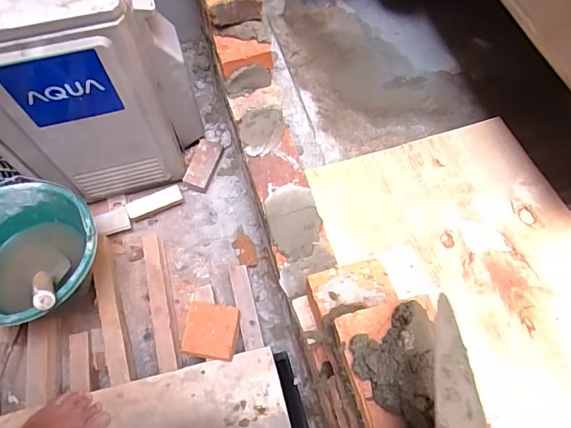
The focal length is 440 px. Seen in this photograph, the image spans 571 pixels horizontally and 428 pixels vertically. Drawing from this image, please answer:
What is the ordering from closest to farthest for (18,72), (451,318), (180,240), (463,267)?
(451,318) < (18,72) < (463,267) < (180,240)

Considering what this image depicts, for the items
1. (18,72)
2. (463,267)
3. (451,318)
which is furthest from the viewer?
(463,267)

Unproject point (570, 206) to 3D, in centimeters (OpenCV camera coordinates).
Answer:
(61.0, -1.6, 94.1)

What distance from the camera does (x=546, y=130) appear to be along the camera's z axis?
1.029 meters

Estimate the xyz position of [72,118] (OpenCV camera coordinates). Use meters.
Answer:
(-0.369, -0.166, 0.764)

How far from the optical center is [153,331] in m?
0.952

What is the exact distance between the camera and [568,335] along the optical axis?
785mm

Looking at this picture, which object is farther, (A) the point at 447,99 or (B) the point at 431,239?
(A) the point at 447,99

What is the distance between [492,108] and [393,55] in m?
0.285

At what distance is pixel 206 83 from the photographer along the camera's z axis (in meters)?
1.231

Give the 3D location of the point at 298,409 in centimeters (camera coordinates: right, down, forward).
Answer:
(3.0, 45.0, 101.6)

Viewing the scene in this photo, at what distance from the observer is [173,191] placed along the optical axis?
1051 millimetres

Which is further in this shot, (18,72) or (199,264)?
(199,264)

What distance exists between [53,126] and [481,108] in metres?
0.941

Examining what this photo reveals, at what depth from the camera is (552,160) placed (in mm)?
1028

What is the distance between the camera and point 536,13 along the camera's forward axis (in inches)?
29.43

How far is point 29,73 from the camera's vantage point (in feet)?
2.120

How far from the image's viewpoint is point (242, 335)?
903 mm

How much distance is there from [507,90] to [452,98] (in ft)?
0.403

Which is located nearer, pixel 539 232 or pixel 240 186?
pixel 539 232

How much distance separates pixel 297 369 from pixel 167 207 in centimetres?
48.1

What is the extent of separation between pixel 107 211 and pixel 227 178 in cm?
29.8

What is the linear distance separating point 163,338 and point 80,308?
0.212 meters
